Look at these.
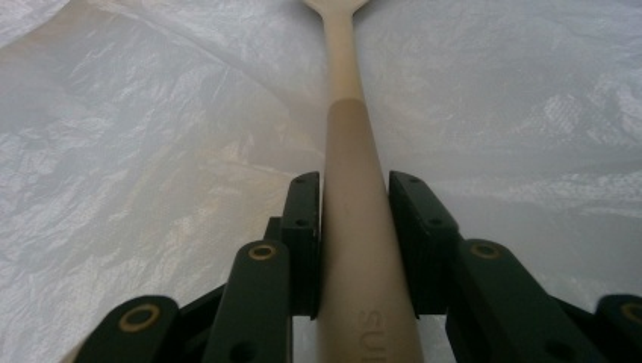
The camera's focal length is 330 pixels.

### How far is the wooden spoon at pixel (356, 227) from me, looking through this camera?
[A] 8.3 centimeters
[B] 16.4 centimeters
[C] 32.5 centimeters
A

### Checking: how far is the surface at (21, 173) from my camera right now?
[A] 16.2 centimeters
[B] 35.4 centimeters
A

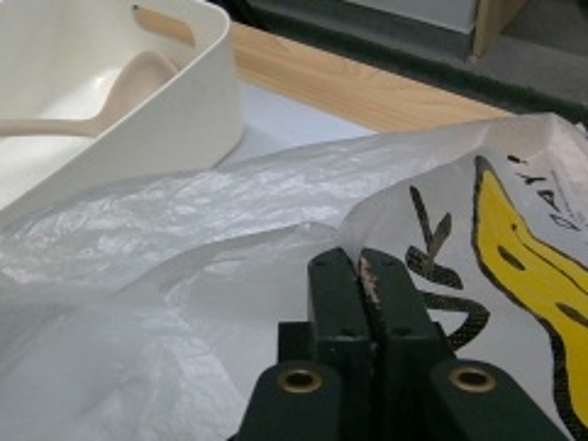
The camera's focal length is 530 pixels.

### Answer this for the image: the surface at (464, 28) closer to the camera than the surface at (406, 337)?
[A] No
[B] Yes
A

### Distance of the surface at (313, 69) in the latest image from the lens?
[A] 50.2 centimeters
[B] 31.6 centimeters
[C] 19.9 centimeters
A

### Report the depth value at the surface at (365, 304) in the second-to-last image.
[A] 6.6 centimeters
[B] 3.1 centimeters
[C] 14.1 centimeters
A

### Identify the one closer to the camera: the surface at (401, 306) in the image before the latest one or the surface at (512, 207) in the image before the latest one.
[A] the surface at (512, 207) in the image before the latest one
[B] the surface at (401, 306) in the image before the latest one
B

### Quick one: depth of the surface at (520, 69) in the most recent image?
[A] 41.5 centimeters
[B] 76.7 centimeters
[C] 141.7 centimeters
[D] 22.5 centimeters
C

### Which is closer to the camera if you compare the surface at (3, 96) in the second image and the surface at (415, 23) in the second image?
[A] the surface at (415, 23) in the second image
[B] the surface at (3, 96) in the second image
B

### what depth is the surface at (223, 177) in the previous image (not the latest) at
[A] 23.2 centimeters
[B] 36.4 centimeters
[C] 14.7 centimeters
C

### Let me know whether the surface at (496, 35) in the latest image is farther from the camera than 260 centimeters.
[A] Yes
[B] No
B

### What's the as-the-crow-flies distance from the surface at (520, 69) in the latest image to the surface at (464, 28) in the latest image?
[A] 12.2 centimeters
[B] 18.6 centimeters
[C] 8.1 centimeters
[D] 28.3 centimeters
B

